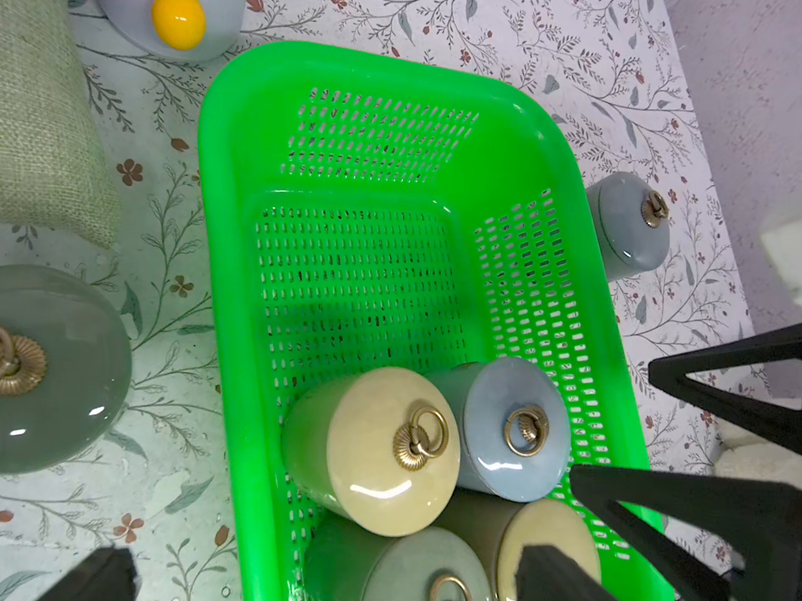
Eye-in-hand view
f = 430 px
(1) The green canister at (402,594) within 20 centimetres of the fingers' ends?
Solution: yep
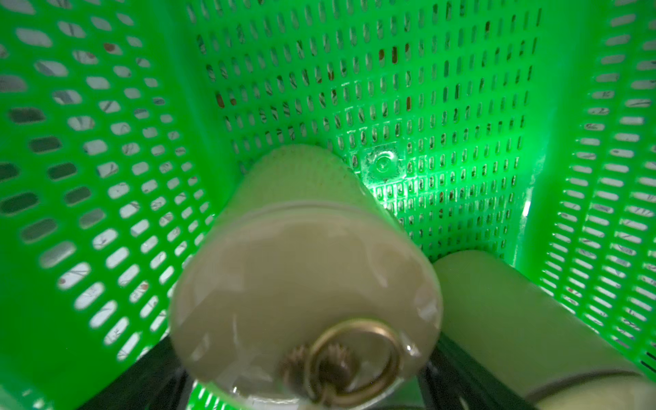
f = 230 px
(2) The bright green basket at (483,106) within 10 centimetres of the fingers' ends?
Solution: nope
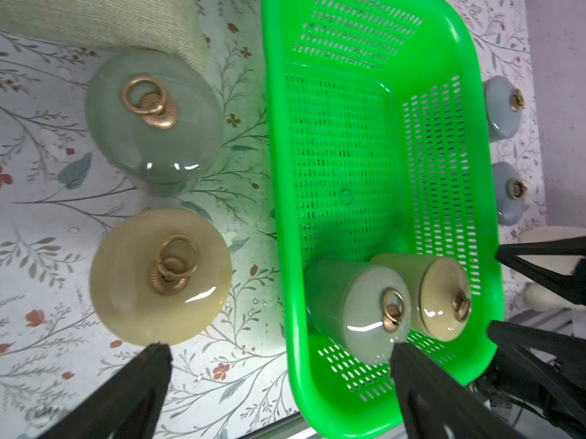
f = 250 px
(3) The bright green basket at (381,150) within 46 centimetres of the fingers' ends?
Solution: yep
